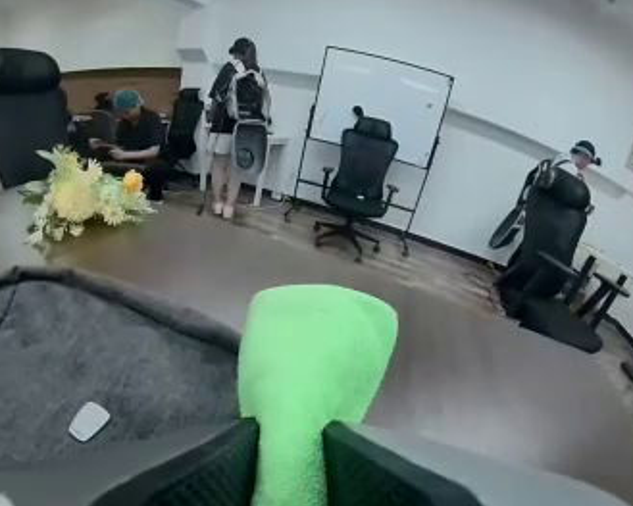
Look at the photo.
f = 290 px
Q1. How far away does the point at (345, 66) sit from the point where this was shot in m? No need to be exact. Use a full sentence.
A1. The distance between the lens and the point at (345, 66) is 2.5 metres.

Q2. Could you estimate how far the point at (391, 124) is from the camera in m? No need to be exact. Use a full sentence.
A2. The point at (391, 124) lies at roughly 2.6 metres from the camera.

Q3. Please estimate how far the point at (328, 231) lies from the point at (518, 329). I need it in m. No need to be exact. Use a full sentence.
A3. The estimated distance from the point at (518, 329) to the point at (328, 231) is 2.2 metres.

Q4. What depth would a depth sensor at the camera report for the point at (518, 329) in m? No need to be exact. Use a full sentence.
A4. From the lens, the point at (518, 329) is about 0.4 metres away.

Q5. Is the point at (328, 231) in excess of 5 metres from the lens?
A5. No.

Q6. In three-dimensional space, how far apart are the point at (493, 135) and the point at (524, 126) in m? No need to be exact. Use a full sentence.
A6. A string stretched from the point at (493, 135) to the point at (524, 126) would measure 0.3 metres.

Q7. Camera-to-point at (524, 126) range in m? No need to be exact. Use a full sentence.
A7. The camera sees the point at (524, 126) at a depth of 2.5 metres.

Q8. Please estimate how far the point at (428, 77) lies from the point at (345, 66). I need it in m. No need to be exact. Use a full sentence.
A8. Going straight from the point at (428, 77) to the point at (345, 66) covers 0.8 metres.

